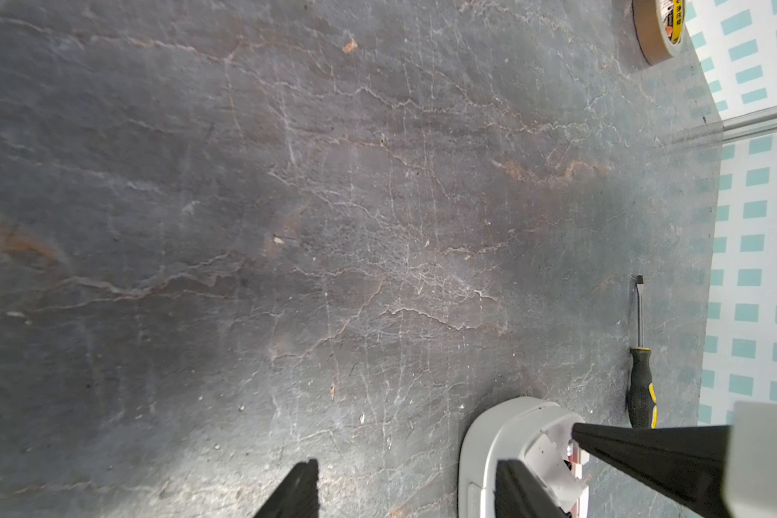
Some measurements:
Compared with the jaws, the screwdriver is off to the right.
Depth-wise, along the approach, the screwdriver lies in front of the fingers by 20.3cm.
